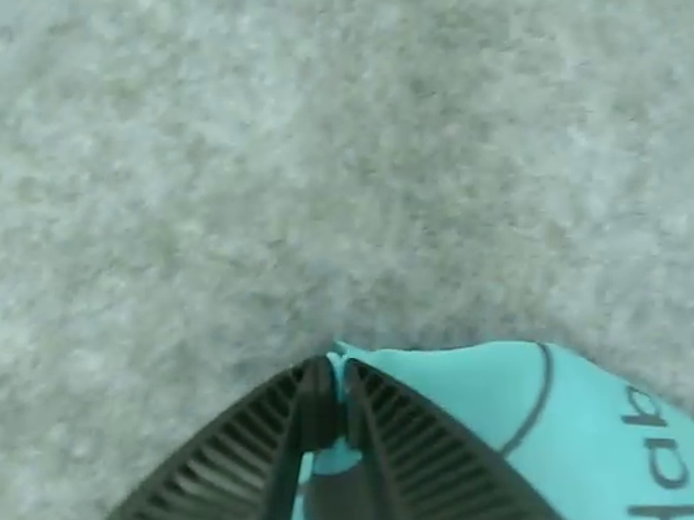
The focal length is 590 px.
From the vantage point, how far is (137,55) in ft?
0.452

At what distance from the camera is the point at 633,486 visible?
141 millimetres

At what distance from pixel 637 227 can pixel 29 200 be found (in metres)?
0.168

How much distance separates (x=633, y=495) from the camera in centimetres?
14.1

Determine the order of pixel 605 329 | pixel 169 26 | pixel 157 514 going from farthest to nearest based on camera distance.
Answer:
1. pixel 605 329
2. pixel 169 26
3. pixel 157 514

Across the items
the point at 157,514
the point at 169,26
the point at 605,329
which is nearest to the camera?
the point at 157,514

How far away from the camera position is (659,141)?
0.188m

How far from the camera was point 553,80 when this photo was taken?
0.175 m

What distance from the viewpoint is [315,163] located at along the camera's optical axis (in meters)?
0.150

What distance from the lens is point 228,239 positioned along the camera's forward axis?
0.143m

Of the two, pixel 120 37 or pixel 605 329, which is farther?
pixel 605 329

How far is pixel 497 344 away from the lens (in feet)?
0.491

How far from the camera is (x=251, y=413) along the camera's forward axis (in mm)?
108

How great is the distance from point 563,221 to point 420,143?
51mm

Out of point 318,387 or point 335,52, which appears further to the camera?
point 335,52

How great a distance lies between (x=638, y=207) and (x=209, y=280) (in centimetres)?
13.4

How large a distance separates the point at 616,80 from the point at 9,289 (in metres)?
0.176

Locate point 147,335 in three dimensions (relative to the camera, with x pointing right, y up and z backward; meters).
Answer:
(-0.045, -0.017, -0.136)

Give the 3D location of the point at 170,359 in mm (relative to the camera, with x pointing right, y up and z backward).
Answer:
(-41, -23, -137)

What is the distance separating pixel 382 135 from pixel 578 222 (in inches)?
2.65

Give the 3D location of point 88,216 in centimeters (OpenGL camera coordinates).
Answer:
(-5.7, 1.0, -13.3)

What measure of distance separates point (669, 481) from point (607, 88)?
4.52 inches

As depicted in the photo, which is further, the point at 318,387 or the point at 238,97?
the point at 238,97
